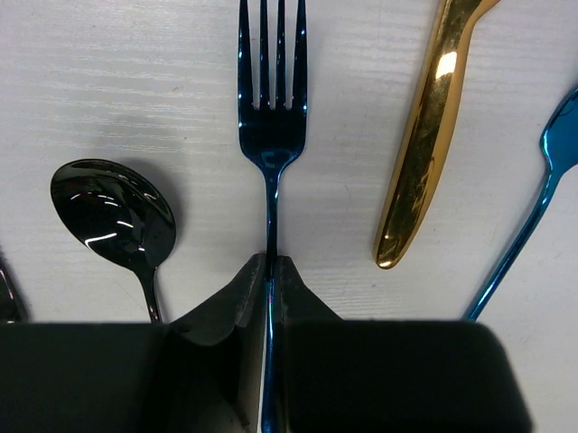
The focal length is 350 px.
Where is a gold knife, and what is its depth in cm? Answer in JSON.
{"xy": [424, 153], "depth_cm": 13.0}
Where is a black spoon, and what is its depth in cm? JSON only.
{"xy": [113, 212], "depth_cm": 11.5}
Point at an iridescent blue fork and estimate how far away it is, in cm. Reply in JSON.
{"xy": [270, 135], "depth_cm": 12.1}
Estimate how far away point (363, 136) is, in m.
0.129
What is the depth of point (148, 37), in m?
0.110
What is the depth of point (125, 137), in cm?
12.3
